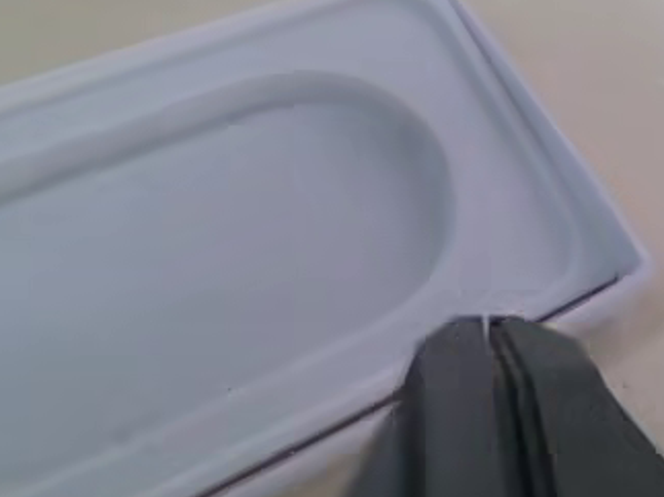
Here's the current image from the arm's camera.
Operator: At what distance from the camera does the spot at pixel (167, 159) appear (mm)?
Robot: 174 mm.
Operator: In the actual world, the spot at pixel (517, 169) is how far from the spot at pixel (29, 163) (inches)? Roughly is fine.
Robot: 4 in.
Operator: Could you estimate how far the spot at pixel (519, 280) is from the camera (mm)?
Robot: 157 mm.
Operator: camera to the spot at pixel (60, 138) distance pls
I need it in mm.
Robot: 172 mm.
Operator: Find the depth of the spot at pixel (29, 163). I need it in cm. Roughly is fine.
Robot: 17 cm.
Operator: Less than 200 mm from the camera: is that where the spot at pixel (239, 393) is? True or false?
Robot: True.
